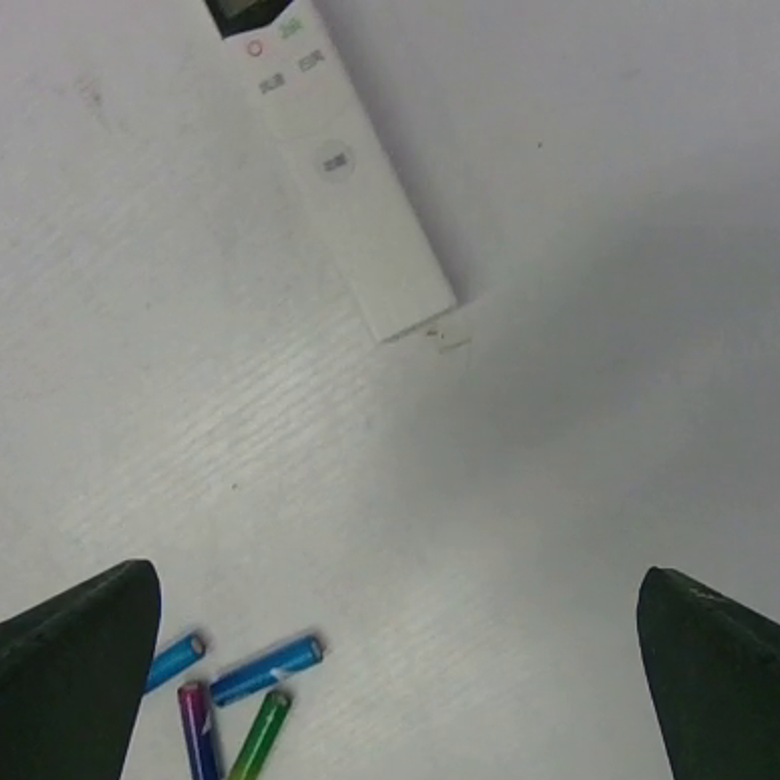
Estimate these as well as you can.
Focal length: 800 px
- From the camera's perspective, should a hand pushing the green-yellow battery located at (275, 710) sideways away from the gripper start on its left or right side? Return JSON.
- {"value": "right"}
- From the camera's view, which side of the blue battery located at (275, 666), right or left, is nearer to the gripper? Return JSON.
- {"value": "right"}
